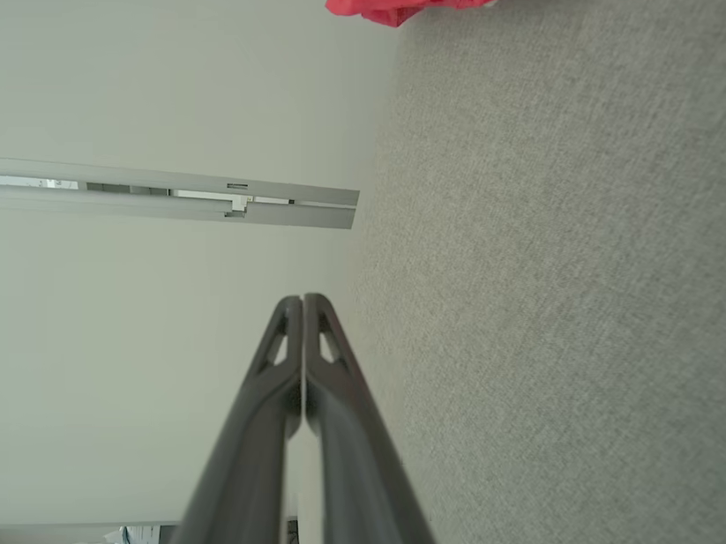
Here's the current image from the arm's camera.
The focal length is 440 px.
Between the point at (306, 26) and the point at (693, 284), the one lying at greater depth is the point at (306, 26).
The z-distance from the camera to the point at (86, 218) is 685 mm.
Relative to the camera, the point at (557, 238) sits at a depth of 188 mm.
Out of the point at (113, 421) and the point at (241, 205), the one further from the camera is the point at (113, 421).
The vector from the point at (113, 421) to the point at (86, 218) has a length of 521 mm.
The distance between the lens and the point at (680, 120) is 148 mm.
